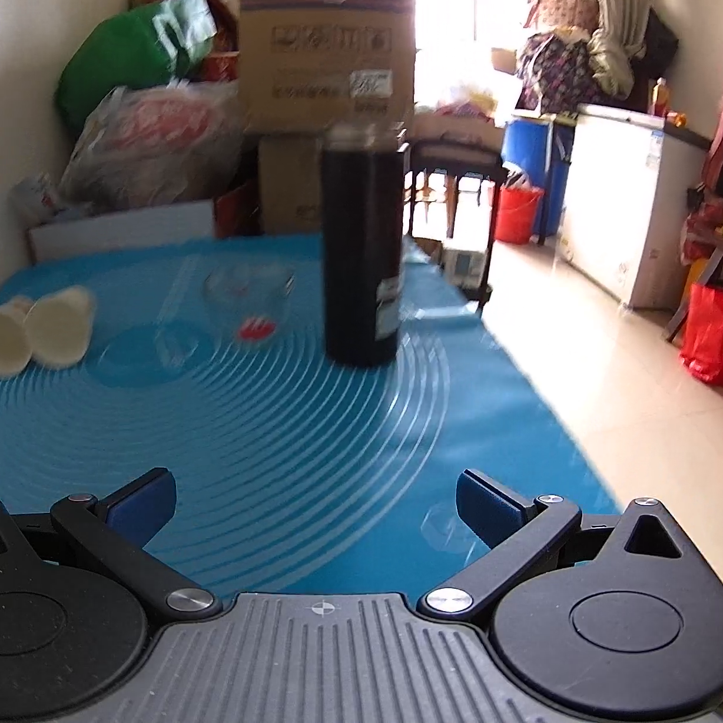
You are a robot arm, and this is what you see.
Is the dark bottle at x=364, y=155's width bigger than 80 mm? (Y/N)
N
